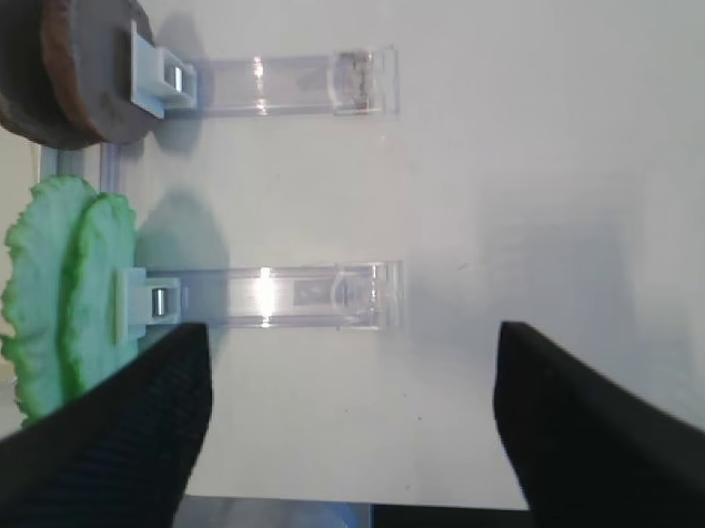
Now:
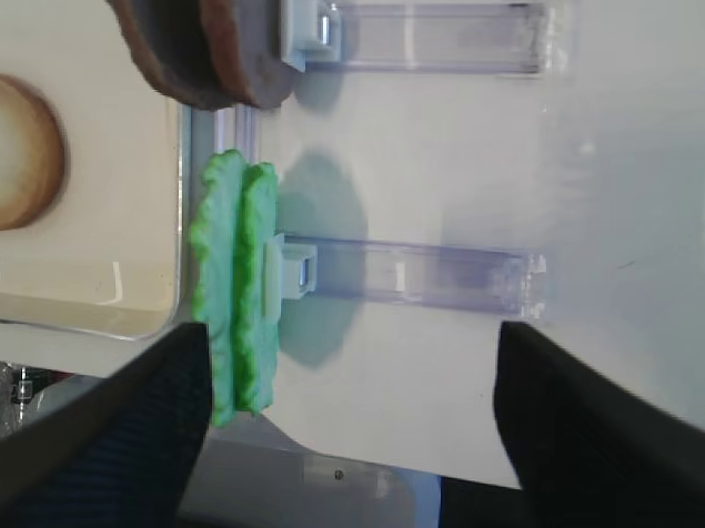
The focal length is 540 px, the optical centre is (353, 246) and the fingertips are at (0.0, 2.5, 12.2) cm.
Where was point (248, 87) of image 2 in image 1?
[88, 117]
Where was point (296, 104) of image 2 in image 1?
[159, 149]
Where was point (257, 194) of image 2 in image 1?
[98, 216]
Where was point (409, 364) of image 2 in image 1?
[274, 387]
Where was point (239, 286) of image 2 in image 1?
[66, 293]
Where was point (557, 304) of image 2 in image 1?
[410, 310]
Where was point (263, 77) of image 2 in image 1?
[109, 112]
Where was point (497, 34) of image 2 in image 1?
[331, 79]
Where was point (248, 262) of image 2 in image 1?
[76, 270]
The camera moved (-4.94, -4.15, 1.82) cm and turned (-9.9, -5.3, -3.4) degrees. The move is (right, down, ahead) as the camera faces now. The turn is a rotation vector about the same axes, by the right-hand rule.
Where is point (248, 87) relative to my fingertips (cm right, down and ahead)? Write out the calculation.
In image 1: (88, 117)
Lens distortion: small
Without the rotation = (88, 117) rotated by (9.9, 5.3, 3.4) degrees = (145, 6)
Parallax in x = 145 - 248 = -103 px
Pixels from centre = 145 - 353 = -208 px
Depth = (focal length · move right - pixels from centre · move ahead) / parallax = (540 · (-4.94) - (-208) · 1.82) / (-103) = (-2667.6 - (-378.56)) / (-103) = -2289.04 / (-103) = 22.2 cm
Right of the camera = (x - centre x) · depth / focal length = (248 - 353) · 22.2 / 540 = -4.3 cm
Down from the camera = (y - centre y) · depth / focal length = (87 - 246) · 22.2 / 540 = -6.5 cm
Offset = (right, down, depth) - fingertips = (-4.3, -6.5, 22.2) - (0.0, 2.5, 12.2) = (-4.3, -9.0, 10.0) cm
If I closed now, would that point be between the fingertips? no
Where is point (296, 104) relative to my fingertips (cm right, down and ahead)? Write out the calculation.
In image 1: (159, 149)
Lens distortion: small
Without the rotation = (159, 149) rotated by (9.9, 5.3, 3.4) degrees = (215, 43)
Parallax in x = 215 - 296 = -81 px
Pixels from centre = 215 - 353 = -138 px
Depth = (focal length · move right - pixels from centre · move ahead) / parallax = (540 · (-4.94) - (-138) · 1.82) / (-81) = (-2667.6 - (-251.16)) / (-81) = -2416.44 / (-81) = 29.8 cm
Right of the camera = (x - centre x) · depth / focal length = (296 - 353) · 29.8 / 540 = -3.1 cm
Down from the camera = (y - centre y) · depth / focal length = (104 - 246) · 29.8 / 540 = -7.8 cm
Offset = (right, down, depth) - fingertips = (-3.1, -7.8, 29.8) - (0.0, 2.5, 12.2) = (-3.1, -10.3, 17.6) cm
If I closed now, would that point be between the fingertips? no
